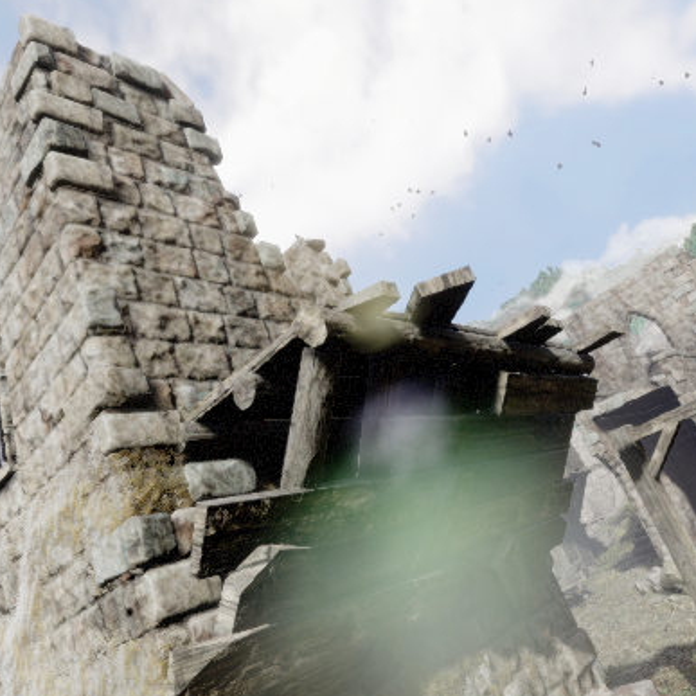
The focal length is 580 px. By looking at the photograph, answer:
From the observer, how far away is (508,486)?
258 inches

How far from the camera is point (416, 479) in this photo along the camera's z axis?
5137 millimetres

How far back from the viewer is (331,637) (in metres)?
4.58

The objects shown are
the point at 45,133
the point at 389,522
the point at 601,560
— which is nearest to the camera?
the point at 389,522

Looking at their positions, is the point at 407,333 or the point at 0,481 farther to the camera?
the point at 0,481

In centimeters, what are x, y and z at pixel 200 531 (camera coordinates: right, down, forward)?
(-90, 115, 362)

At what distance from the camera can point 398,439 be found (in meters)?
4.78

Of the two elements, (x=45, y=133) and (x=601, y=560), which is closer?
(x=45, y=133)

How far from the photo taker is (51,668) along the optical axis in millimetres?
5223

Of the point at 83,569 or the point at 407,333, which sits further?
the point at 83,569

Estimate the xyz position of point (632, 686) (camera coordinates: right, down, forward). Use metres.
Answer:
(4.78, 5.68, 9.15)

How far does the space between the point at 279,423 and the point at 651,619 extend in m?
14.7

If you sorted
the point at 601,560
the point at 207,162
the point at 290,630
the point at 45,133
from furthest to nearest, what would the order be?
the point at 601,560, the point at 207,162, the point at 45,133, the point at 290,630

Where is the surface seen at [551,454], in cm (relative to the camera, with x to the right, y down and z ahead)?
(267, 140, 728)

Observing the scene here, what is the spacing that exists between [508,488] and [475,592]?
48.7 inches

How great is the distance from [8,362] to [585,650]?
798 cm

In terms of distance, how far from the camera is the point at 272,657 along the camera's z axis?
4182mm

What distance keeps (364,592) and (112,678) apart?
2021 millimetres

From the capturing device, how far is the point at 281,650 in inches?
167

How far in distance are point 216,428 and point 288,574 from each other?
1.77 m

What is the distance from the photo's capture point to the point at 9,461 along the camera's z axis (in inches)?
239

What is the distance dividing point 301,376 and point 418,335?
110 cm

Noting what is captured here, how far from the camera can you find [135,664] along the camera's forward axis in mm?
4266
